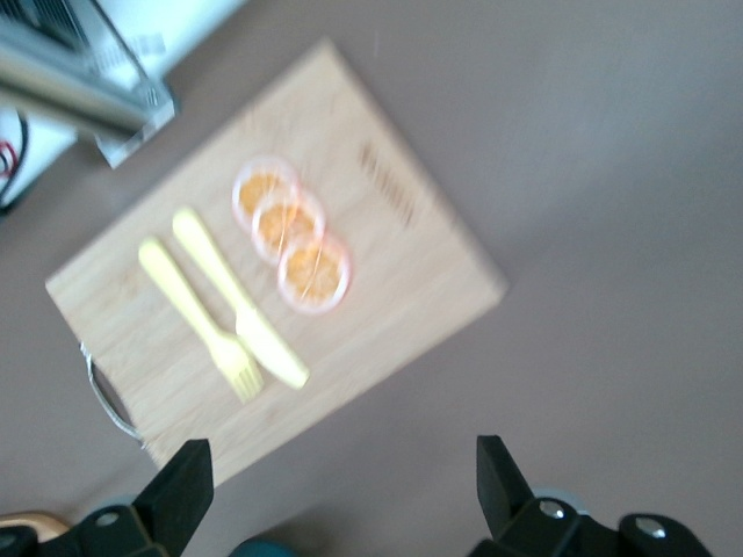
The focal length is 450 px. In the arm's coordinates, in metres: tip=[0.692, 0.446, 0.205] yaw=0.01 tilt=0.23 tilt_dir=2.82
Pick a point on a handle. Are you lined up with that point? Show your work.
Handle: pixel (156, 261)
Spot straight below the gripper: (411, 346)
Error right in the image ≈ -0.210 m
Error up in the image ≈ 0.068 m
Image right, in the arm's axes = (cos(yaw), sin(yaw)) = (cos(0.01), sin(0.01)) = (1.000, 0.010)
Image up, in the arm's axes = (-sin(yaw), cos(yaw)) = (-0.010, 1.000)
Move = error right * image right + error up * image up = -0.210 * (1.000, 0.010) + 0.068 * (-0.010, 1.000) = (-0.211, 0.066) m
Goal = tip + move = (0.692, 0.446) + (-0.211, 0.066) = (0.481, 0.512) m
Length of the move = sqrt((-0.211)^2 + 0.066^2) = 0.221 m
Lined up (within 0.02 m)? 0.221 >= 0.02, so no
